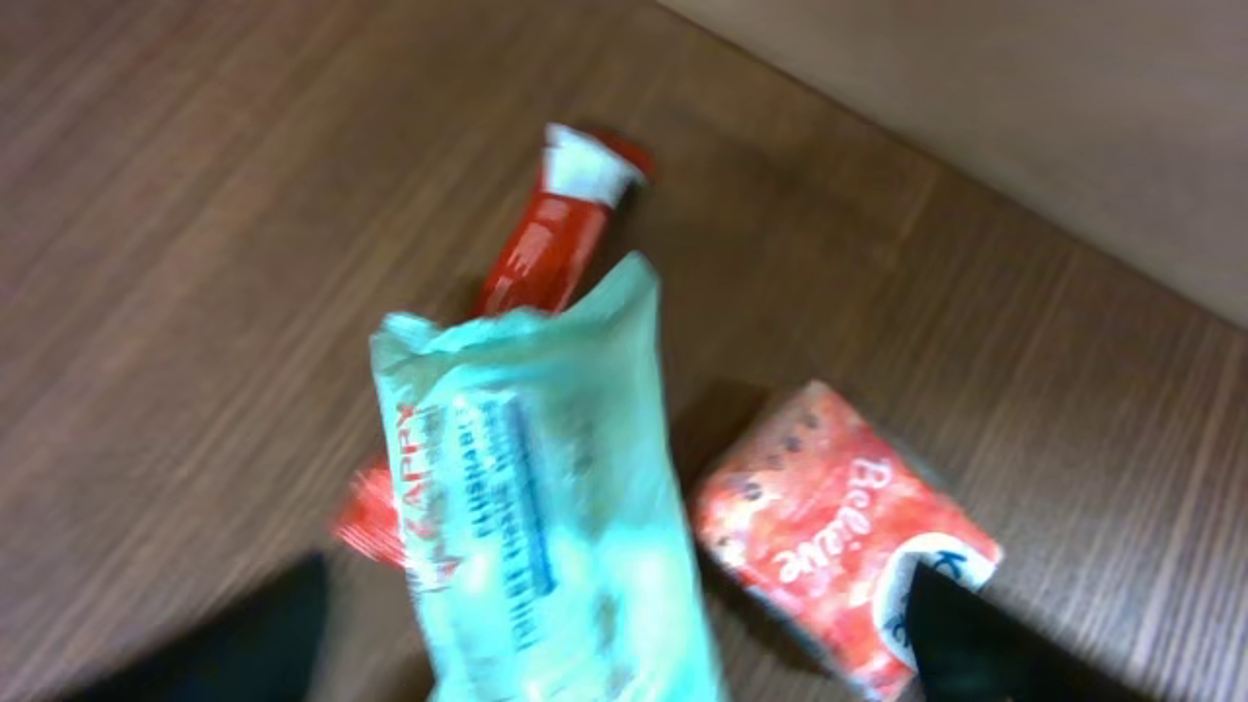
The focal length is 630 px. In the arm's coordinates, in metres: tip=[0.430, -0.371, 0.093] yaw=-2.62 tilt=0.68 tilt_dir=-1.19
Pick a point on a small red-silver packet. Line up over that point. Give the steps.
Small red-silver packet: at (821, 517)
Spot straight below the gripper: (583, 544)
Error right in the picture ≈ 0.056 m
Error up in the picture ≈ 0.008 m
Picture right, in the arm's axes = (cos(yaw), sin(yaw)) = (cos(-2.62), sin(-2.62)) = (-0.867, -0.498)
Picture up, in the arm's axes = (-sin(yaw), cos(yaw)) = (0.498, -0.867)
Move = error right × picture right + error up × picture up = 0.056 × (-0.867, -0.498) + 0.008 × (0.498, -0.867) = (-0.045, -0.035) m
Target = tip + move = (0.430, -0.371) + (-0.045, -0.035) = (0.385, -0.406) m
Length of the move = √((-0.045)² + (-0.035)²) = 0.057 m
Already lined up (within 0.02 m)? 0.057 ≥ 0.02, so no
